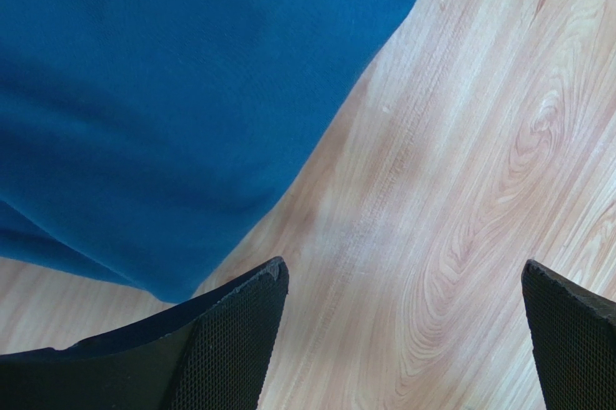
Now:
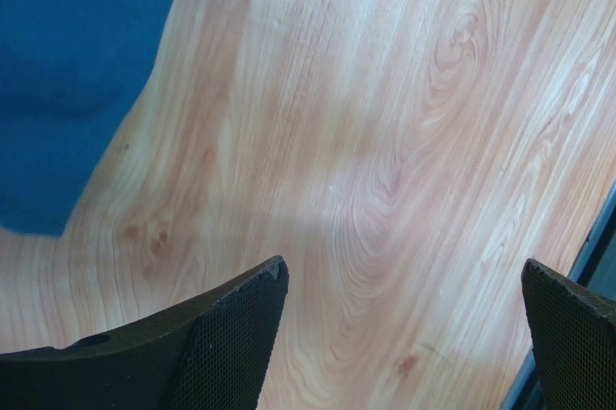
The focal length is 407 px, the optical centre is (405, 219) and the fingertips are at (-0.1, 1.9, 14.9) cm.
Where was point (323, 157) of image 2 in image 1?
[406, 225]
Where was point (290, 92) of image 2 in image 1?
[387, 167]
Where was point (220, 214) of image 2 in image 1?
[309, 271]
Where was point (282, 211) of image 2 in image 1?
[362, 272]
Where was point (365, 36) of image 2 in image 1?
[458, 122]
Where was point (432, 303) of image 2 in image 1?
[483, 368]
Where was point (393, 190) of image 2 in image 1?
[463, 258]
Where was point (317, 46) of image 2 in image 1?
[416, 128]
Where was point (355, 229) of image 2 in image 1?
[423, 292]
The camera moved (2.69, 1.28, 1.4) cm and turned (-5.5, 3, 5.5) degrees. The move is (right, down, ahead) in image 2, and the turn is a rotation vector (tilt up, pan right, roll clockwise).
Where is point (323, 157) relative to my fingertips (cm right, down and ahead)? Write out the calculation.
Same point in image 1: (406, 225)
Lens distortion: small
Without the rotation = (406, 225) rotated by (5.5, -3, -5.5) degrees = (383, 187)
Parallax in x = 383 - 323 = 60 px
Pixels from centre = 383 - 405 = -22 px
Depth = (focal length × move right - pixels from centre × move ahead) / parallax = (407 × 2.69 - (-22) × 1.4) / 60 = (1094.83 - (-30.8)) / 60 = 1125.63 / 60 = 18.8 cm
Right of the camera = (x - centre x) × depth / focal length = (323 - 405) × 18.8 / 407 = -3.8 cm
Down from the camera = (y - centre y) × depth / focal length = (157 - 219) × 18.8 / 407 = -2.9 cm
From the fingertips = (right, down, depth) - fingertips = (-3.8, -2.9, 18.8) - (-0.1, 1.9, 14.9) = (-3.7, -4.8, 3.9) cm
Is that point where the fingertips would close? no
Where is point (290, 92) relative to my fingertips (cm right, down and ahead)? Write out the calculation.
Same point in image 1: (387, 167)
Lens distortion: small
Without the rotation = (387, 167) rotated by (5.5, -3, -5.5) degrees = (358, 129)
Parallax in x = 358 - 290 = 68 px
Pixels from centre = 358 - 405 = -47 px
Depth = (focal length × move right - pixels from centre × move ahead) / parallax = (407 × 2.69 - (-47) × 1.4) / 68 = (1094.83 - (-65.8)) / 68 = 1160.63 / 68 = 17.1 cm
Right of the camera = (x - centre x) × depth / focal length = (290 - 405) × 17.1 / 407 = -4.8 cm
Down from the camera = (y - centre y) × depth / focal length = (92 - 219) × 17.1 / 407 = -5.3 cm
From the fingertips = (right, down, depth) - fingertips = (-4.8, -5.3, 17.1) - (-0.1, 1.9, 14.9) = (-4.7, -7.2, 2.2) cm
Is that point where the fingertips would close? no
